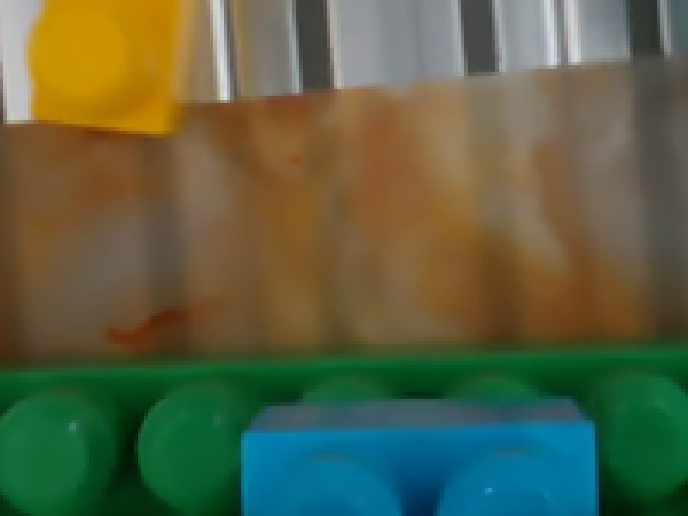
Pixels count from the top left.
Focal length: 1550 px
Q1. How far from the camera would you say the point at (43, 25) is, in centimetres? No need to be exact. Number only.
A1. 34

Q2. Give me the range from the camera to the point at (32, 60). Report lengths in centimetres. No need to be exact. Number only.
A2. 34

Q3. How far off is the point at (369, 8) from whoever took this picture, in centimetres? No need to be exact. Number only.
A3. 37

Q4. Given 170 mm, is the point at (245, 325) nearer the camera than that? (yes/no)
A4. No

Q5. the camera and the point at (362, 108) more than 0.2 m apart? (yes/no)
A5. Yes

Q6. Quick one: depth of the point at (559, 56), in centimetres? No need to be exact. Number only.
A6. 37

